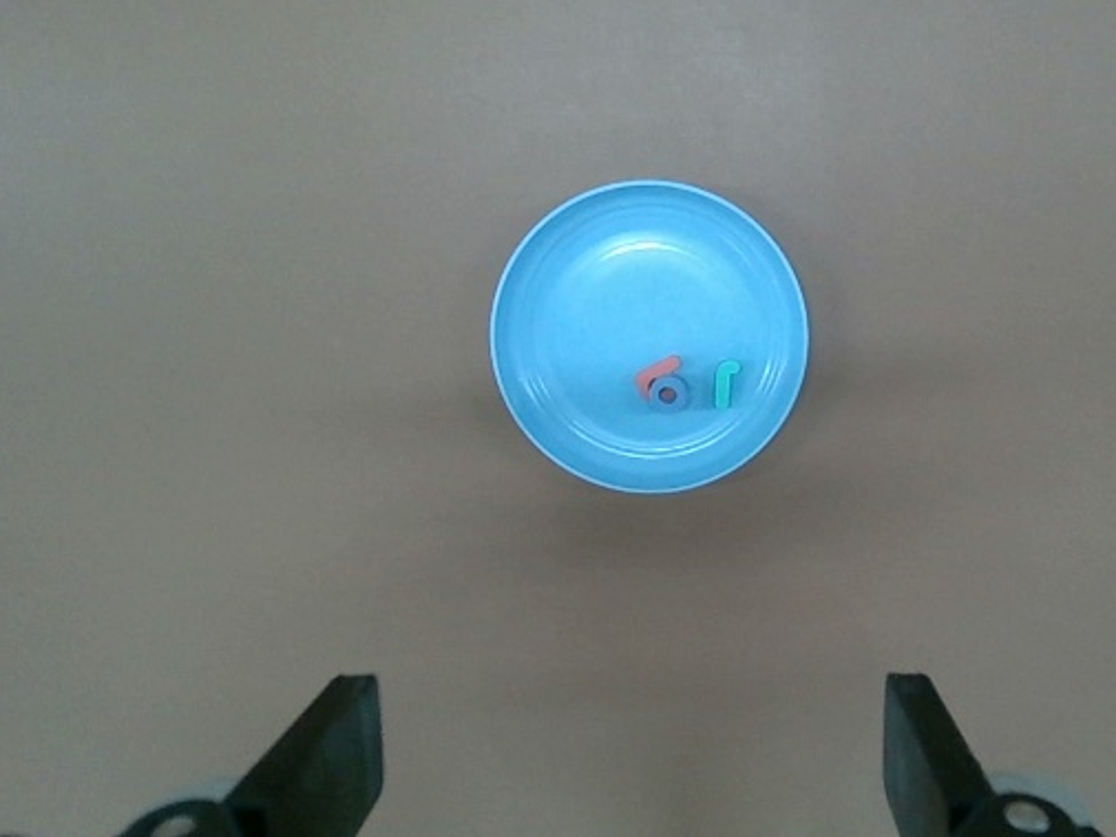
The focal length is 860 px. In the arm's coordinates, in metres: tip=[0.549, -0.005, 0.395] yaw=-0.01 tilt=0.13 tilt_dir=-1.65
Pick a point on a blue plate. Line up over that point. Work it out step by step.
Blue plate: at (650, 336)
Going straight down, the gripper lands at: (679, 332)
Error right in the picture: about -0.018 m
Error up in the picture: about -0.002 m
Picture right, in the arm's axes = (cos(yaw), sin(yaw)) = (cos(-0.01), sin(-0.01)) = (1.000, -0.010)
Picture up, in the arm's axes = (-sin(yaw), cos(yaw)) = (0.010, 1.000)
Move = error right * picture right + error up * picture up = -0.018 * (1.000, -0.010) + (-0.002) * (0.010, 1.000) = (-0.018, -0.002) m
Target = tip + move = (0.549, -0.005) + (-0.018, -0.002) = (0.531, -0.007) m
Distance to move = sqrt((-0.018)^2 + (-0.002)^2) = 0.018 m
Lined up before the move (within 0.02 m)? 0.018 < 0.02, so yes
